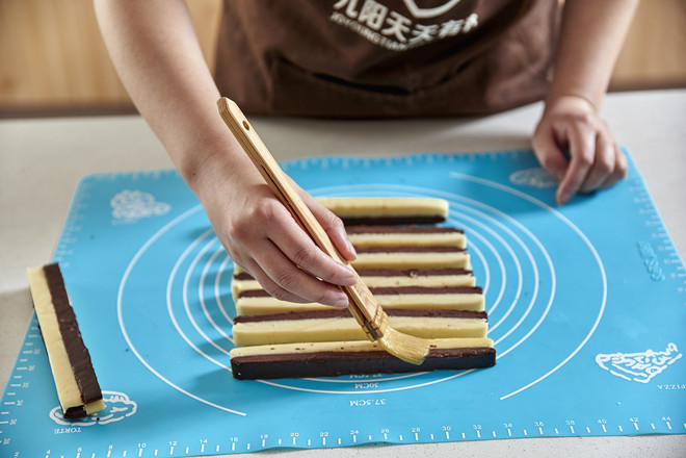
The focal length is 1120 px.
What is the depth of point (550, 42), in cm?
108.0
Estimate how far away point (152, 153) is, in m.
1.066
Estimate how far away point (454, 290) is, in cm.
86.2
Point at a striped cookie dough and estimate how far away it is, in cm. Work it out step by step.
Pixel: (354, 359)
Edge pixels: (232, 363), (494, 353)
Apparent size = sqrt((494 - 232)**2 + (363 - 353)**2) = 262 px
Real size ~ 18.9 cm
Depth = focal length * real size / apparent size = 1120 * 18.9 / 262 = 80.8 cm
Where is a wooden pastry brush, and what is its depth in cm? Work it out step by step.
Pixel: (321, 238)
Edge pixels: (219, 99), (413, 363)
Apparent size = sqrt((413 - 219)**2 + (363 - 99)**2) = 328 px
Real size ~ 22.4 cm
Depth = focal length * real size / apparent size = 1120 * 22.4 / 328 = 76.5 cm
